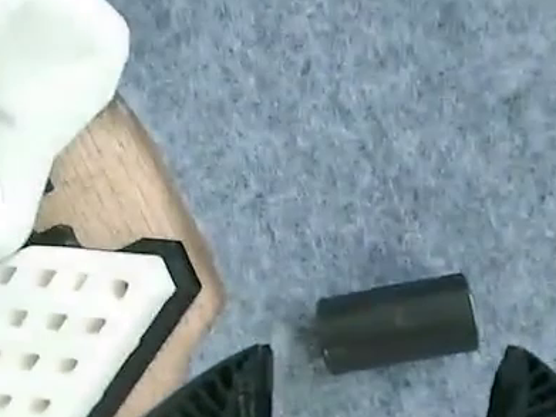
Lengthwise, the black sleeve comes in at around 0.034 m.
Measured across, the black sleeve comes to 0.017 m.
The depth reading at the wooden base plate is 0.161 m.
